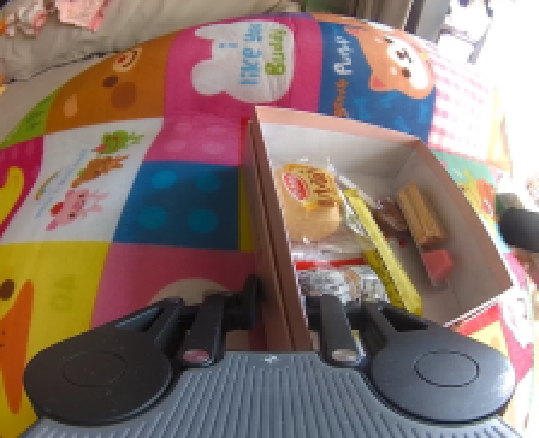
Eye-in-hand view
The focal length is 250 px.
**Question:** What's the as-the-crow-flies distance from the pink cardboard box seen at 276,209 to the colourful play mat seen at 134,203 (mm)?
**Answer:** approx. 138 mm

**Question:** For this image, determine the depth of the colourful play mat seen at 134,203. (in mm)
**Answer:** approx. 193 mm

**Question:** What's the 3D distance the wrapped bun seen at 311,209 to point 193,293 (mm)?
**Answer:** approx. 101 mm

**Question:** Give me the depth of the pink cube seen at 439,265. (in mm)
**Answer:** approx. 191 mm

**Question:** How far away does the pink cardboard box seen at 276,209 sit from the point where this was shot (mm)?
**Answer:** approx. 124 mm

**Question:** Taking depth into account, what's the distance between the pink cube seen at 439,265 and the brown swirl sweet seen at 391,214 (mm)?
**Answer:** approx. 70 mm

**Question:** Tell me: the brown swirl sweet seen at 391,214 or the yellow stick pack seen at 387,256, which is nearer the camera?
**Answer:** the yellow stick pack

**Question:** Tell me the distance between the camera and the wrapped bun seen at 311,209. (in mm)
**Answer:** approx. 183 mm

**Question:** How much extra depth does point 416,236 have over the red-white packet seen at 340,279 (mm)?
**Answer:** approx. 52 mm

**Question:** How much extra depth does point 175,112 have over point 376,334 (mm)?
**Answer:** approx. 209 mm

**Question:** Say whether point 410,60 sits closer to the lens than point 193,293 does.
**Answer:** nope

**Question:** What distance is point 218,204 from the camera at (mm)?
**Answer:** approx. 207 mm

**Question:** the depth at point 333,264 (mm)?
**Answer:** approx. 184 mm

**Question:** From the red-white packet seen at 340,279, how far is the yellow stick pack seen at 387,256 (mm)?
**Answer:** approx. 52 mm

